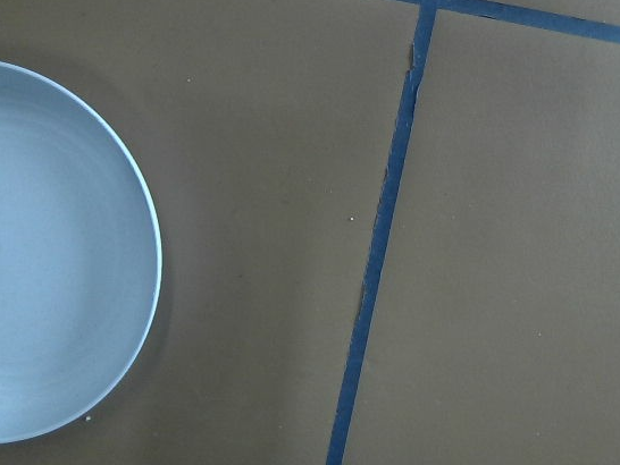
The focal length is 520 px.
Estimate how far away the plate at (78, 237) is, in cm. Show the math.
True size ≈ 19.3 cm
Opposite edges: (78, 99), (78, 416)
Apparent size = 416 − 99 = 317 px
Depth = focal length × true size ÷ apparent size = 520 × 19.3 ÷ 317 = 31.7 cm
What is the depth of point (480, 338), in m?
0.330
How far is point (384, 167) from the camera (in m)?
0.324
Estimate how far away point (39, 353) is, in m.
0.330
